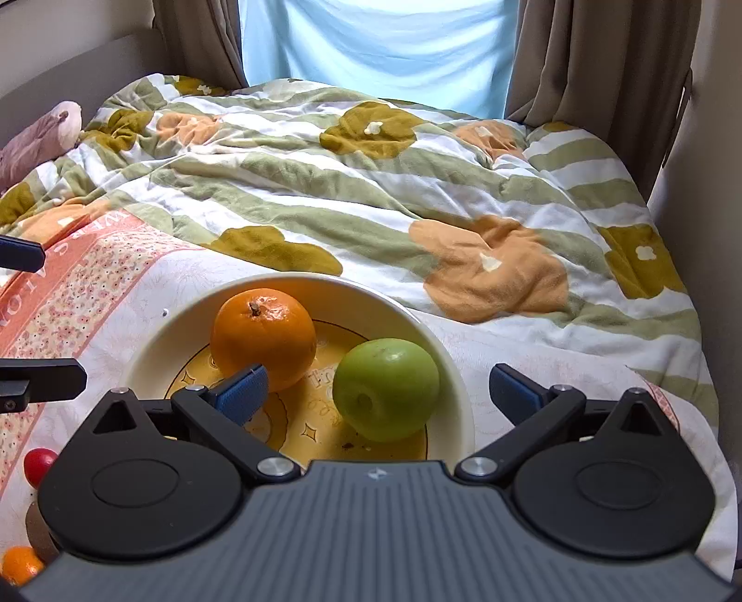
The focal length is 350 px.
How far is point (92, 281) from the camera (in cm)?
25.5
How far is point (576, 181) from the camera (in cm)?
74.3
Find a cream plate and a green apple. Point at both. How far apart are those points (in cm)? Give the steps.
Cream plate: at (153, 333), depth: about 18.3 cm
Green apple: at (385, 389), depth: about 15.3 cm
Gap across the image: about 14.5 cm
Depth gap = 18.3 - 15.3 = 3.0 cm
Straight-line distance = sqrt(gap across the image^2 + depth gap^2) = sqrt(14.5^2 + 3.0^2) = 14.8 cm
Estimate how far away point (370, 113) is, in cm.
83.2
